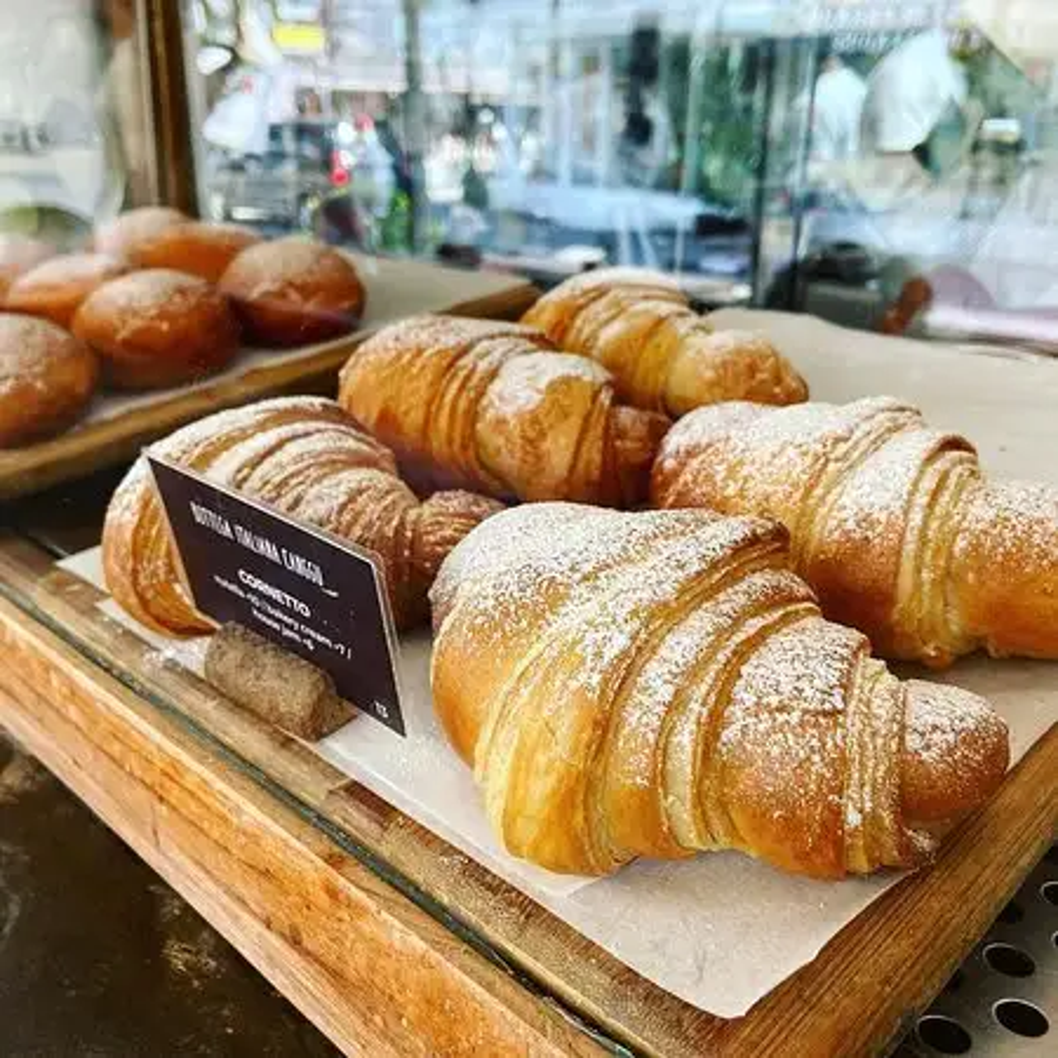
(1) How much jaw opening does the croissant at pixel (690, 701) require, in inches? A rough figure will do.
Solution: ~4 in.
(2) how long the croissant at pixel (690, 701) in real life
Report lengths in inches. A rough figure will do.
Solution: ~6 in.
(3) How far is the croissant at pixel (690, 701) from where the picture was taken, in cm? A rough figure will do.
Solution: ~45 cm.
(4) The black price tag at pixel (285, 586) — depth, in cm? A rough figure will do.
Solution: ~51 cm.
